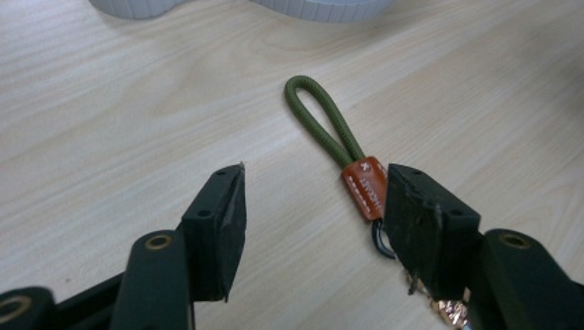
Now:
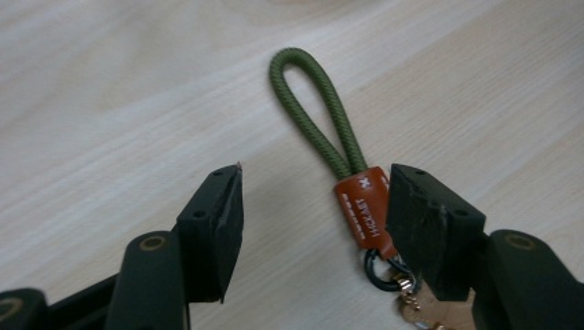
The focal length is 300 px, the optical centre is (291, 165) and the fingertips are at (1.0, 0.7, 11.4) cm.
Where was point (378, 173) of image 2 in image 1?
[374, 161]
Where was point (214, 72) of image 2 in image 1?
[242, 91]
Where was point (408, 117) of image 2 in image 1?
[391, 126]
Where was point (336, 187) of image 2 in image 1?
[342, 173]
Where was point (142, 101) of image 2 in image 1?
[187, 109]
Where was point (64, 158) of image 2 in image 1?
[122, 150]
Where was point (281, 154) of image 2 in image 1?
[296, 150]
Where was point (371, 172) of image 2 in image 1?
[368, 160]
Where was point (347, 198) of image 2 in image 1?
[352, 179]
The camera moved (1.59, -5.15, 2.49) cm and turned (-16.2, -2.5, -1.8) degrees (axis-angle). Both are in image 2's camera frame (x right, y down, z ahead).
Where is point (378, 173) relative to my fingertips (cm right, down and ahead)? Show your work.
Same point in image 1: (374, 161)
Lens distortion: small
Corrected for the turn = (374, 161) rotated by (16.2, 2.5, 1.8) degrees = (394, 76)
Shift in y = 76 − 173 = -97 px
Pixels from centre = 76 − 165 = -89 px
Depth = (focal length × move down − pixels from centre × move ahead) ÷ shift = (300 × (-5.15) − (-89) × 2.49) ÷ (-97) = (-1545 − (-221.61)) ÷ (-97) = -1323.39 ÷ (-97) = 13.6 cm
Right of the camera = (x − centre x) × depth ÷ focal length = (378 − 291) × 13.6 ÷ 300 = 3.9 cm
Down from the camera = (y − centre y) × depth ÷ focal length = (173 − 165) × 13.6 ÷ 300 = 0.4 cm
From the fingertips = (right, down, depth) − fingertips = (3.9, 0.4, 13.6) − (1.0, 0.7, 11.4) = (2.9, -0.3, 2.2) cm
Between the fingers? no
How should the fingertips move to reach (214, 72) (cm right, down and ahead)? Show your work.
Same point in image 1: (242, 91)
Lens distortion: small
Corrected for the turn = (242, 91) rotated by (16.2, 2.5, 1.8) degrees = (254, -9)
Shift in y = -9 − 72 = -81 px
Pixels from centre = -9 − 165 = -174 px
Depth = (focal length × move down − pixels from centre × move ahead) ÷ shift = (300 × (-5.15) − (-174) × 2.49) ÷ (-81) = (-1545 − (-433.26)) ÷ (-81) = -1111.74 ÷ (-81) = 13.7 cm
Right of the camera = (x − centre x) × depth ÷ focal length = (214 − 291) × 13.7 ÷ 300 = -3.5 cm
Down from the camera = (y − centre y) × depth ÷ focal length = (72 − 165) × 13.7 ÷ 300 = -4.2 cm
From the fingertips = (right, down, depth) − fingertips = (-3.5, -4.2, 13.7) − (1.0, 0.7, 11.4) = (-4.5, -4.9, 2.3) cm
Between the fingers? no
